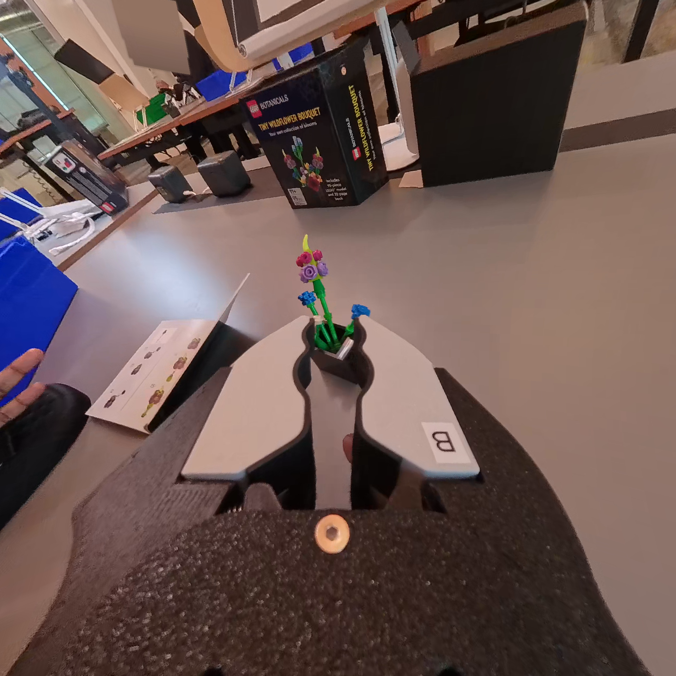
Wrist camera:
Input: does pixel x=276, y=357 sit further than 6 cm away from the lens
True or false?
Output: true
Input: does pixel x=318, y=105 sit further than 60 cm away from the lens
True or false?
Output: false
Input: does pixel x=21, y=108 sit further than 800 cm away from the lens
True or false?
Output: false
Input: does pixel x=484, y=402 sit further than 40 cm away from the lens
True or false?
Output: false
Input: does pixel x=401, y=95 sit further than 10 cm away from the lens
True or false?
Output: true
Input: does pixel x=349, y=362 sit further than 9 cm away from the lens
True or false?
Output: true
